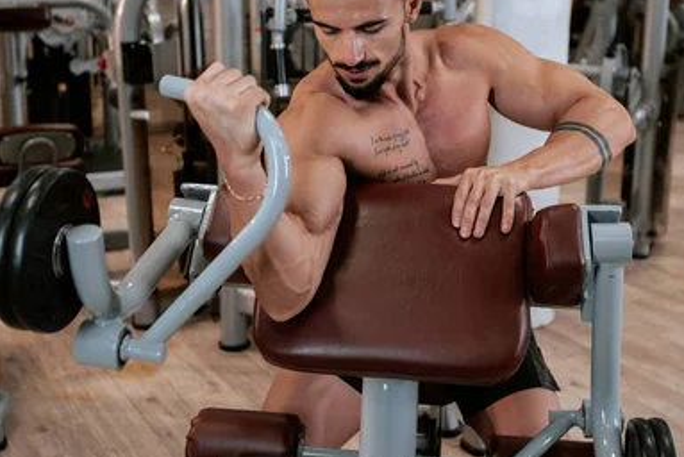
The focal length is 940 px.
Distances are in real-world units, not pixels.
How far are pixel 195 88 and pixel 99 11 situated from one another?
2.97 meters

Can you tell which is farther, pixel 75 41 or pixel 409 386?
pixel 75 41

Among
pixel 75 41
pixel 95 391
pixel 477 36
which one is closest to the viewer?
pixel 477 36

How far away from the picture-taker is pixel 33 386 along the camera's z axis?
107 inches

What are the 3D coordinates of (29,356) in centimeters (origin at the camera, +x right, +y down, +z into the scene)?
(-95, 39, 291)

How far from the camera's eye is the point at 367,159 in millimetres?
1424

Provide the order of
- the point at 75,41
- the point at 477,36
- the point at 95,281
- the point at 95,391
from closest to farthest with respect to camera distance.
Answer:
1. the point at 95,281
2. the point at 477,36
3. the point at 95,391
4. the point at 75,41

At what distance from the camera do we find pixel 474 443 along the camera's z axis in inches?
94.2

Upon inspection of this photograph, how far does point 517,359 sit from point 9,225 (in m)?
0.62

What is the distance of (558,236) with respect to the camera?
1.16 meters

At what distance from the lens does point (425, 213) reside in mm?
1240

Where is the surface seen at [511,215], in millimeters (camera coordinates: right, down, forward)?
(223, -18, 1230)

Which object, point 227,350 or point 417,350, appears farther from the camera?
point 227,350

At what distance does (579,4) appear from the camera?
6.07 metres

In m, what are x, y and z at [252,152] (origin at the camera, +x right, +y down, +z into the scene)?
(-0.10, -0.08, 1.02)

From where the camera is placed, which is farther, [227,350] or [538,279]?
[227,350]

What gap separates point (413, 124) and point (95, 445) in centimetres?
133

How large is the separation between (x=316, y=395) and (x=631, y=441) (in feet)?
1.77

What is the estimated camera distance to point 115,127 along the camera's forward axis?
4.93m

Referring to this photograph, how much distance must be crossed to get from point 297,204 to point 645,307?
92.4 inches

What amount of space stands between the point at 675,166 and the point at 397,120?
4161 mm

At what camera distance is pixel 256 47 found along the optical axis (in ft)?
17.2

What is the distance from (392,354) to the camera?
1.16 metres
